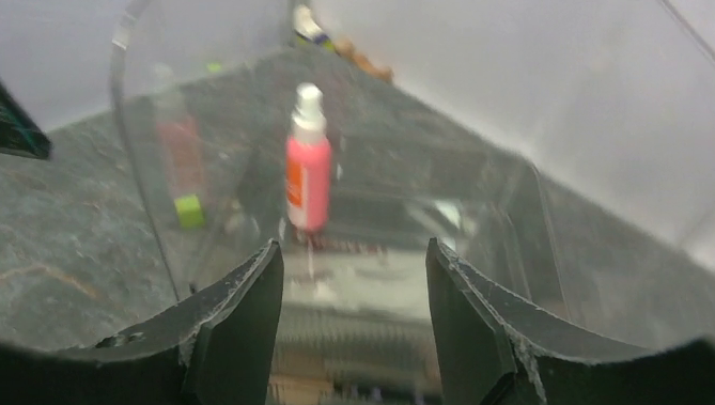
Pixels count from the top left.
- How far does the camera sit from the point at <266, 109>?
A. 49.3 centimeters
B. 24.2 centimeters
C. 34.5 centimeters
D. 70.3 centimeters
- D
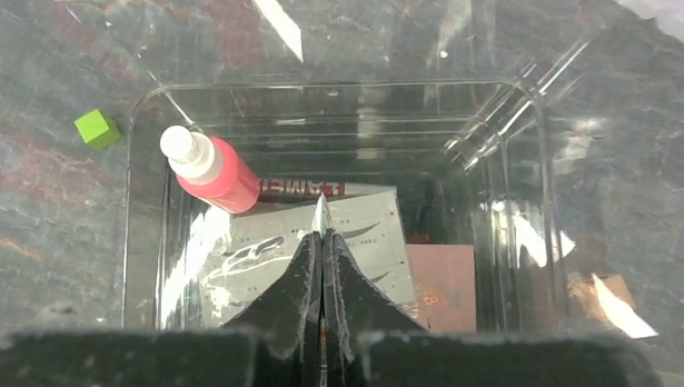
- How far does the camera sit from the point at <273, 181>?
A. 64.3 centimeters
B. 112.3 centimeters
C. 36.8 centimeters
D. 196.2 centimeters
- C
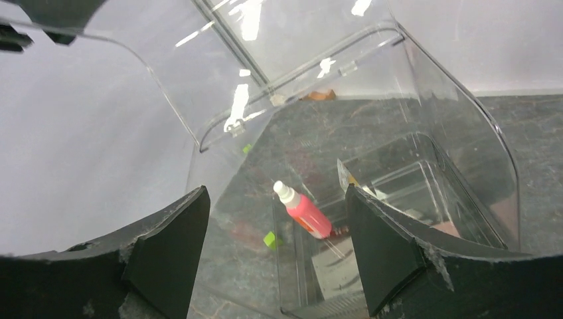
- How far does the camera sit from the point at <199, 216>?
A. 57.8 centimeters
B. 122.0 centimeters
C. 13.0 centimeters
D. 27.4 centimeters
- C
